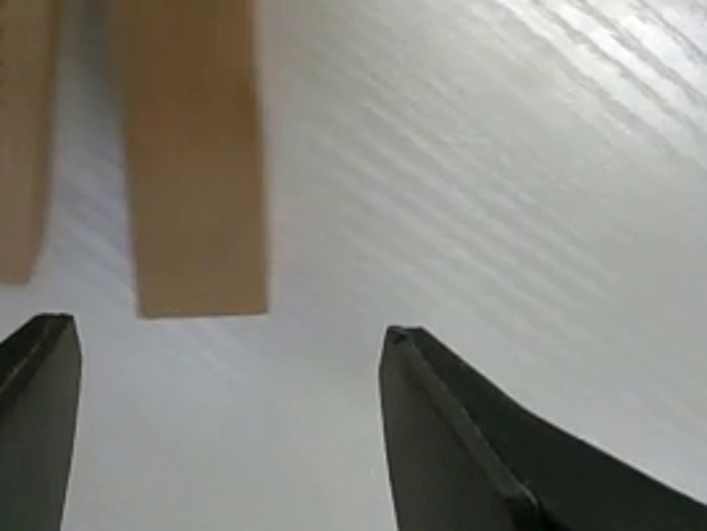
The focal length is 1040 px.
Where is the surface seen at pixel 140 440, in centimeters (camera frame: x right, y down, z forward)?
(-4.5, 3.7, 21.8)

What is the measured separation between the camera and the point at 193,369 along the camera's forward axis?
0.694 feet

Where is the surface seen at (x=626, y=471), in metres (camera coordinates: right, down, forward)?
(0.024, 0.018, 0.095)

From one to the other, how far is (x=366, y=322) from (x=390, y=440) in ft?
0.24

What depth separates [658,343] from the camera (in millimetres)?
219

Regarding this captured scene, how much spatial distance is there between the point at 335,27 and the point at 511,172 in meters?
0.04

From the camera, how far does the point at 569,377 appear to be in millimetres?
221

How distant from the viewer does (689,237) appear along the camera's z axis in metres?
0.21

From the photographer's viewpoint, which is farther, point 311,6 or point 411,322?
point 411,322

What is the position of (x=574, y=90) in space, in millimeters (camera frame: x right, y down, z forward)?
(40, -32, 193)

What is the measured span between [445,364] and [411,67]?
78 mm

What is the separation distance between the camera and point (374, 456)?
22.5 centimetres

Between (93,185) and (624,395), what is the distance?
0.12 metres

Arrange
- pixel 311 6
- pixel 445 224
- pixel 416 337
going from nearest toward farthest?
pixel 416 337 < pixel 311 6 < pixel 445 224

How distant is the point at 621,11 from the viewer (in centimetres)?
18.7

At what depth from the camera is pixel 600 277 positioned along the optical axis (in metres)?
0.21

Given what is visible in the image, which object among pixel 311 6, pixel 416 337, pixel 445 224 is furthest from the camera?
pixel 445 224

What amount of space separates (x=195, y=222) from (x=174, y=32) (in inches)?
1.36

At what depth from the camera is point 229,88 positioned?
172mm

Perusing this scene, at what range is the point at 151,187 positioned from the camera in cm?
17.9

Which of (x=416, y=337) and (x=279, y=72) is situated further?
(x=279, y=72)
